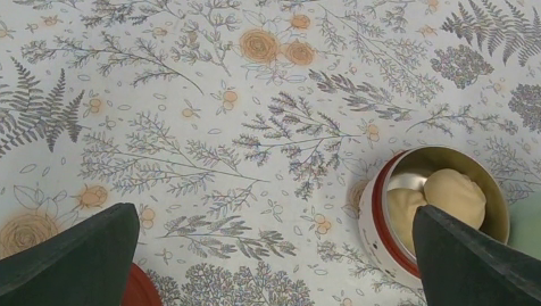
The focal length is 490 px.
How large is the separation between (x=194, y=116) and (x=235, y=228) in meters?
0.106

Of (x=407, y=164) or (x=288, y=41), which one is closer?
(x=407, y=164)

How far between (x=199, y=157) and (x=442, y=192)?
204 millimetres

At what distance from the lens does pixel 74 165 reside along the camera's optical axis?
39.6 centimetres

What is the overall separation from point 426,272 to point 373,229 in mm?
254

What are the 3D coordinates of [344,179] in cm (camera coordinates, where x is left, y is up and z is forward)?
(-6.7, -2.3, 43.7)

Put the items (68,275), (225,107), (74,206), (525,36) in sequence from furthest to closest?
(525,36) > (225,107) > (74,206) > (68,275)

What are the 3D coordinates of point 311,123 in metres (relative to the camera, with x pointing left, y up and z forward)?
(-0.039, 0.027, 0.454)

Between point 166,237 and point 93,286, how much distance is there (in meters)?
0.277

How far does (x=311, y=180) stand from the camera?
1.413 feet

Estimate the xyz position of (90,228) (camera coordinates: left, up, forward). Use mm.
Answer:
(43, -18, 118)

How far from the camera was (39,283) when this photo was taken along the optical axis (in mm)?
91

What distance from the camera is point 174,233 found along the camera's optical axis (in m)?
0.389

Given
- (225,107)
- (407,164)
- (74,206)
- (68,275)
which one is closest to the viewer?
(68,275)

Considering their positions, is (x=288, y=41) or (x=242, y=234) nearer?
(x=242, y=234)

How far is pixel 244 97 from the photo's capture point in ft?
1.480

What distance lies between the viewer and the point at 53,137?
40.2 cm

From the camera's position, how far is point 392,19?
0.527 m

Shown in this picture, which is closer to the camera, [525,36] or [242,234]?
[242,234]

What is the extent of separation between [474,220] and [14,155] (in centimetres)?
37.2

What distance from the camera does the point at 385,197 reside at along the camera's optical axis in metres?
0.382

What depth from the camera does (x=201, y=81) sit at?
1.473 feet

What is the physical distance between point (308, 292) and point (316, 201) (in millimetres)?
77
